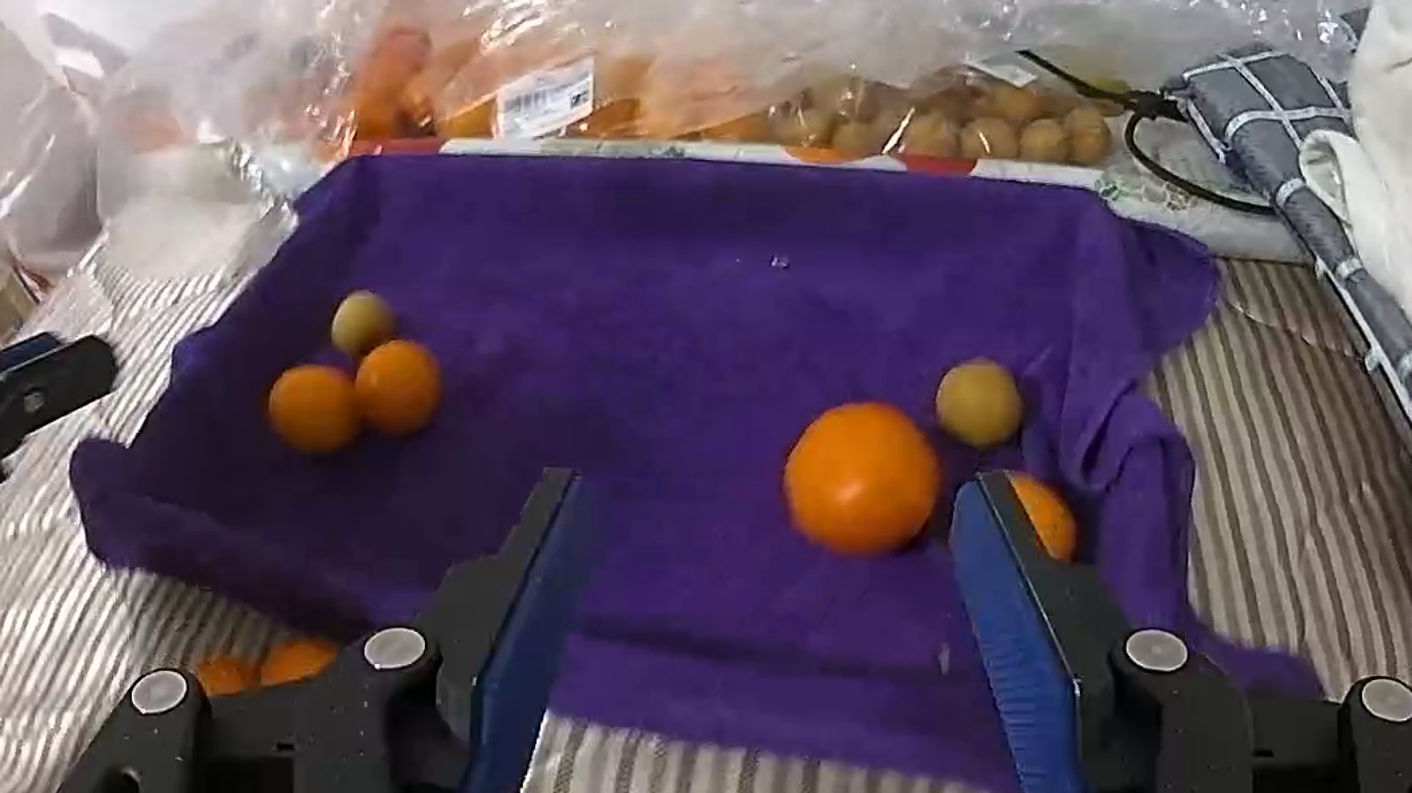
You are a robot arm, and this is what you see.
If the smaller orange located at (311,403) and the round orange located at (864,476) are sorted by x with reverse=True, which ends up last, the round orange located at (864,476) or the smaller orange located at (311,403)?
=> the smaller orange
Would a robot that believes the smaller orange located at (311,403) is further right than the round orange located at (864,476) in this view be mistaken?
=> yes
